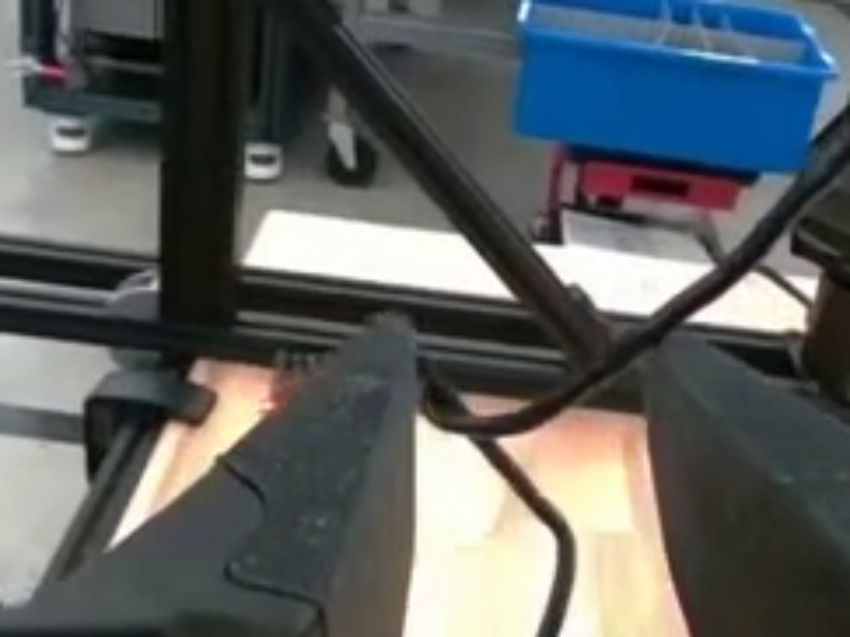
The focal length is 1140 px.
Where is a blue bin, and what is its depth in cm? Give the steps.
Location: (680, 75)
Edge pixels: (522, 54), (820, 98)
Span in pixels = sqrt((820 - 522)**2 + (98 - 54)**2) = 301 px
Real span ~ 51.3 cm
Distance = focal length * real span / span in pixels = 1140 * 51.3 / 301 = 194.3 cm
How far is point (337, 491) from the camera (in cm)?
7.1
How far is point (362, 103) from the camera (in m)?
0.547
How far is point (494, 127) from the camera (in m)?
2.895
